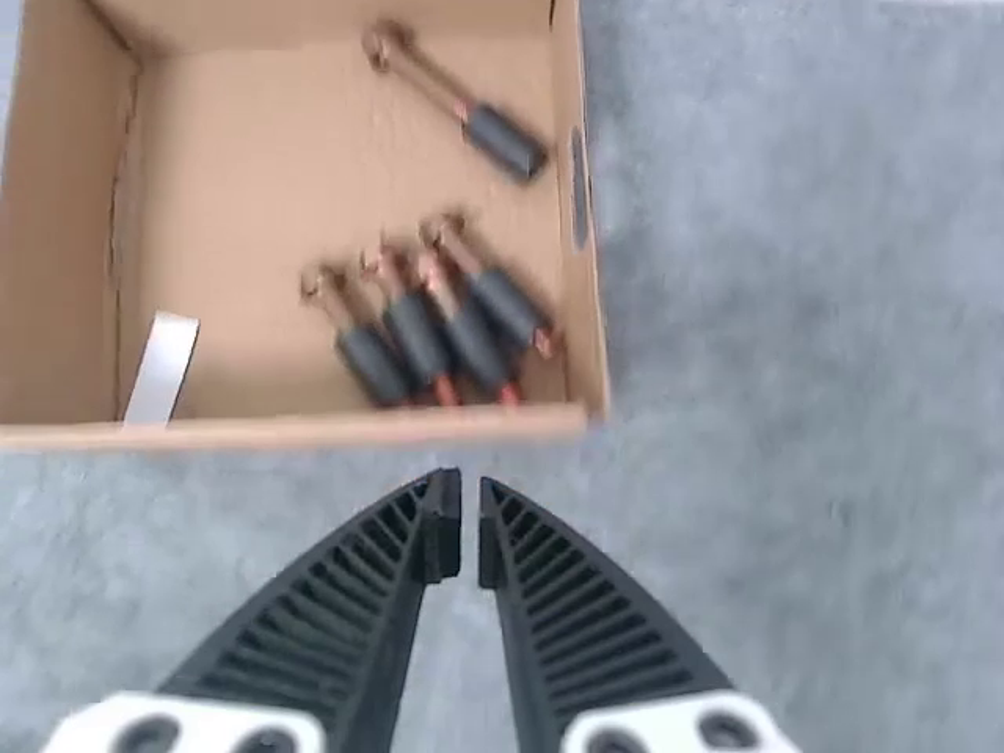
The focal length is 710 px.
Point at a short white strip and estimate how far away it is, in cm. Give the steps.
Location: (159, 369)
Edge pixels: (140, 366), (184, 379)
Apparent size = √((184 − 140)² + (379 − 366)²) = 46 px
Physical size ≈ 1.8 cm
Distance = focal length × physical size / apparent size = 710 × 1.8 / 46 = 27.8 cm
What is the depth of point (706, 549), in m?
0.273
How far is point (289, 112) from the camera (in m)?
0.300
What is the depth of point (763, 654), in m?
0.267
